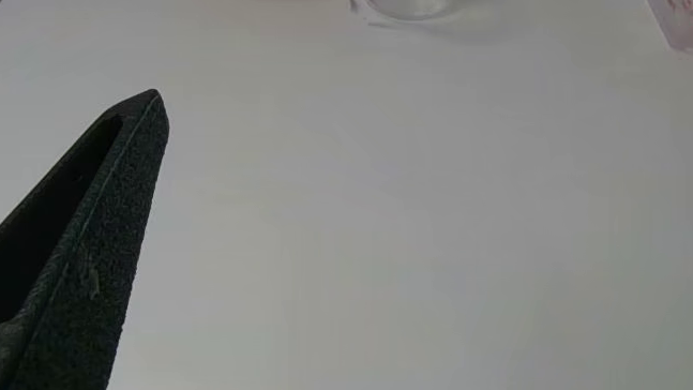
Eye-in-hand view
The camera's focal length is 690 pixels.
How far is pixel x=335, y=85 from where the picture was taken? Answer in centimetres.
The camera is 44.4 centimetres from pixel x=335, y=85.
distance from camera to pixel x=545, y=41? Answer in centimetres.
Pixel x=545, y=41 sits about 47.6 centimetres away.
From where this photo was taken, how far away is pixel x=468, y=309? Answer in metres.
Looks like 0.339 metres.
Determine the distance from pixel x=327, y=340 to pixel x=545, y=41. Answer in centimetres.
Just about 27.4 centimetres.
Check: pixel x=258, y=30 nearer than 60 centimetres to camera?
yes
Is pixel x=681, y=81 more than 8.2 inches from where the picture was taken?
yes
